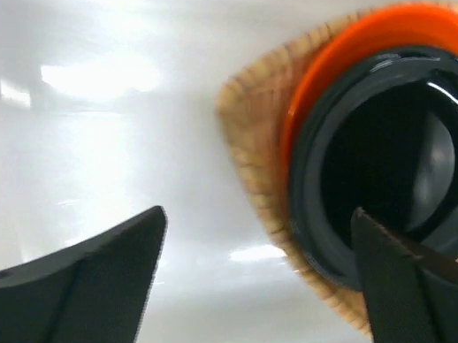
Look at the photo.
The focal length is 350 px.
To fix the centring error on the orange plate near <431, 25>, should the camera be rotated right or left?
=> right
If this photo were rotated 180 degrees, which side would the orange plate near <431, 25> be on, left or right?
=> left
